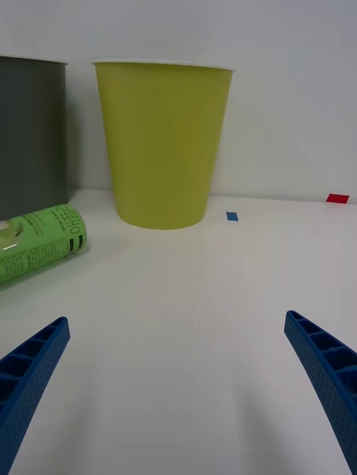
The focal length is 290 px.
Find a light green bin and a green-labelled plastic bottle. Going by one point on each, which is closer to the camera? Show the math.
Light green bin: pixel (163, 141), depth: about 39.0 cm
Green-labelled plastic bottle: pixel (37, 242), depth: about 31.9 cm
Depths: 31.9 < 39.0
Closer: green-labelled plastic bottle
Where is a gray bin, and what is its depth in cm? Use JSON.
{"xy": [30, 133], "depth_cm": 41.5}
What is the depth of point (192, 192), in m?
0.45
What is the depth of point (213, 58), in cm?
49.4
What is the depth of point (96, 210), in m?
0.52
